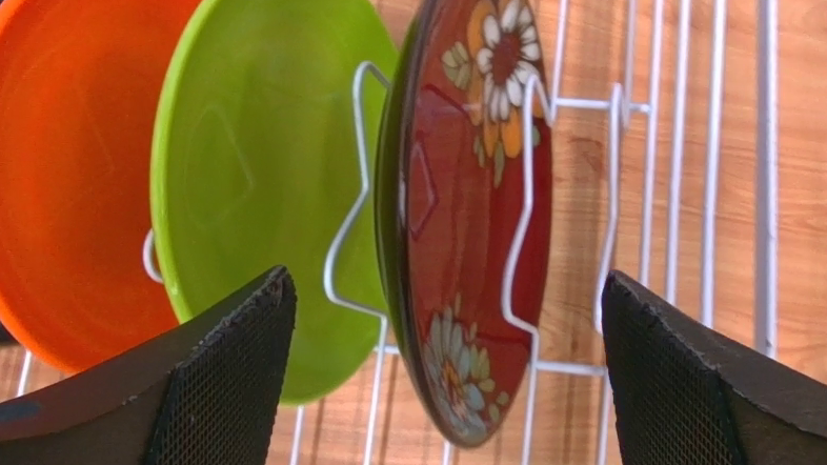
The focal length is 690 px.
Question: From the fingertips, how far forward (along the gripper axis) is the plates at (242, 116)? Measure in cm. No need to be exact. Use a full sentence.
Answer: The forward distance from the fingertips along the gripper's axis to the plates at (242, 116) is 6 cm.

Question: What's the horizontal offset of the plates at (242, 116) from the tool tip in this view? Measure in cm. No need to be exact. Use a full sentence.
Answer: Seen from the wrist camera, the plates at (242, 116) are offset from the fingertips by 6 cm to the left.

